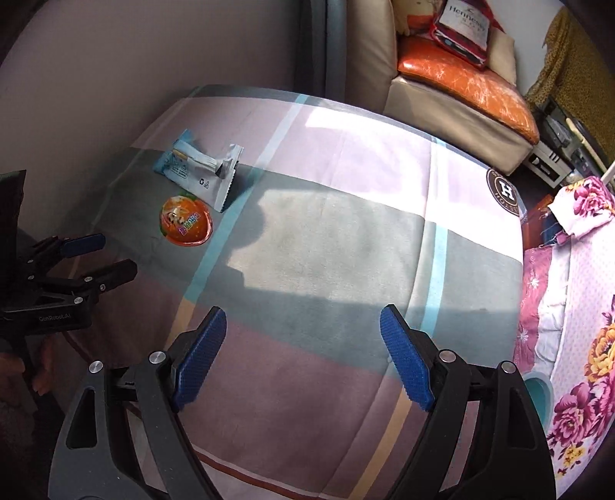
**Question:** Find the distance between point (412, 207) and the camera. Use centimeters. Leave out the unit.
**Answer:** 22.7

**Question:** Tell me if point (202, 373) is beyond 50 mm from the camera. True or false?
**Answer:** True.

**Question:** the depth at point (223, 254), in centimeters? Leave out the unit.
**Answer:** 21.3

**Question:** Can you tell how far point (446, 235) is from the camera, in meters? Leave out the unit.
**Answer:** 0.215

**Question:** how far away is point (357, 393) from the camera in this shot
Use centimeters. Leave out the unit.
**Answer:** 16.4

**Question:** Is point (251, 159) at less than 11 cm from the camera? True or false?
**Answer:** False.

